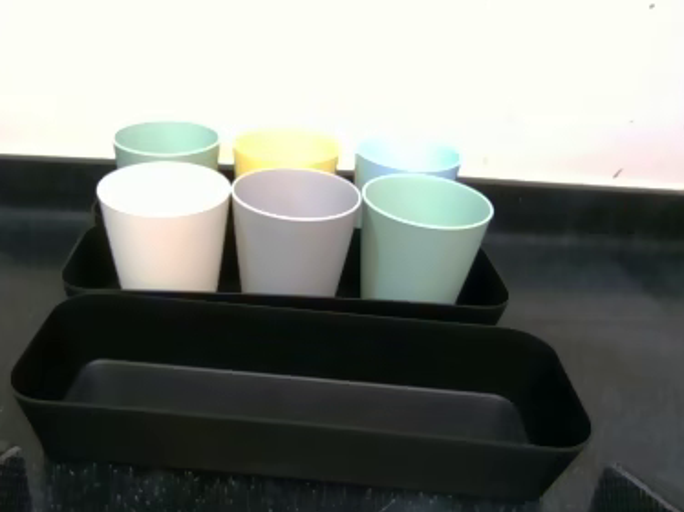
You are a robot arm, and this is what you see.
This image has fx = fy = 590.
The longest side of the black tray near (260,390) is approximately 10 in.
